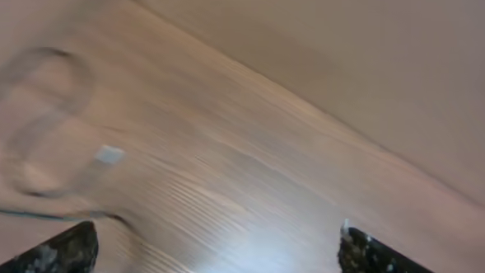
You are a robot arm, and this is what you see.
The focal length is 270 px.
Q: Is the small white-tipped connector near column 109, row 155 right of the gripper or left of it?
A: Left
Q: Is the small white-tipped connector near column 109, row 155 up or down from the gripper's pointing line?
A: Down
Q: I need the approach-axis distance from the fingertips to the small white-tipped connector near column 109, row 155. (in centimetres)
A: 31.9 cm
